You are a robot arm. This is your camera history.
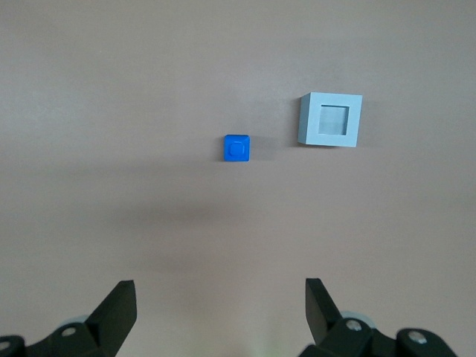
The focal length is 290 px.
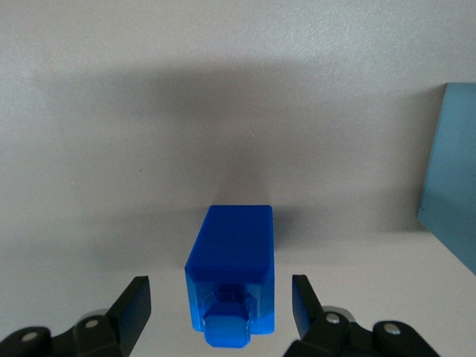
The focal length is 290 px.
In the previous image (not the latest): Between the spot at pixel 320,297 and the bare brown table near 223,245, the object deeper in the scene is the bare brown table near 223,245.
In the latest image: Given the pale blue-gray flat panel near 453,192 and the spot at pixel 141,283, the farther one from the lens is the pale blue-gray flat panel near 453,192.
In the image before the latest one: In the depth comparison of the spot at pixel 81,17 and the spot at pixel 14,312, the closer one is the spot at pixel 81,17.
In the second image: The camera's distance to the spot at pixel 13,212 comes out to 22.4 centimeters.
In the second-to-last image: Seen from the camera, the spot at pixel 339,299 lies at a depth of 65.3 centimeters.
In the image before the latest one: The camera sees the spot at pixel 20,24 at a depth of 54.7 centimeters.
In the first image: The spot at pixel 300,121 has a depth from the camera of 57.6 centimeters.
